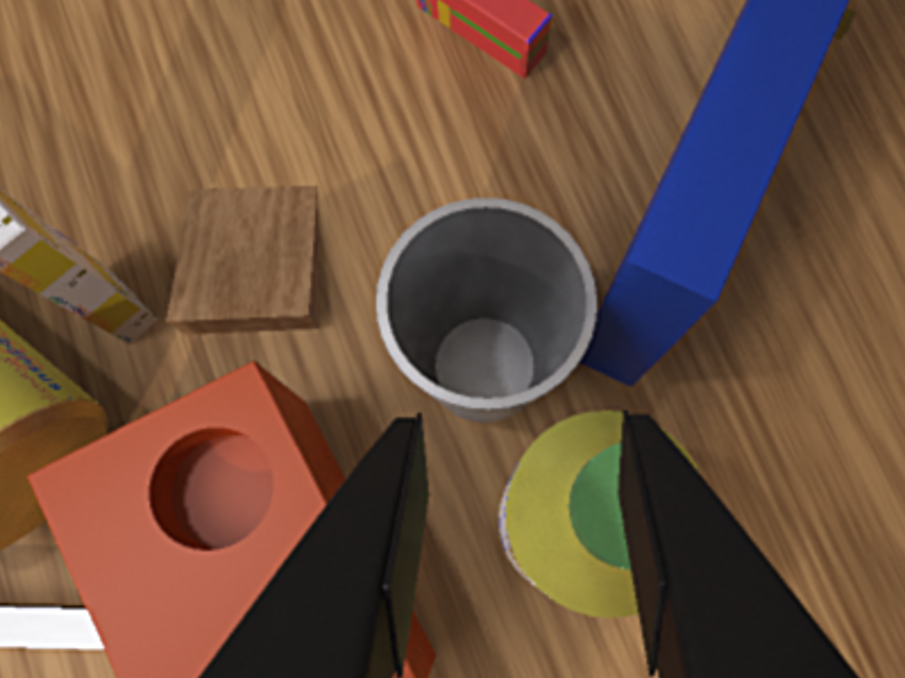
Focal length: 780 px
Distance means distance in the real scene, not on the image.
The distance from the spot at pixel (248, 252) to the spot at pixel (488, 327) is 10.4 cm.
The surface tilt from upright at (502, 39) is 1 deg.
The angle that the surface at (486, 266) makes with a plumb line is 6 deg.
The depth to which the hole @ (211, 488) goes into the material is 1.8 cm.
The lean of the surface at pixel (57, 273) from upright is 0 deg.
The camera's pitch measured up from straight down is 15 deg.
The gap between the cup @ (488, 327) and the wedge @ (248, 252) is 4.6 cm.
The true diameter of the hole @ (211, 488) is 3.8 cm.
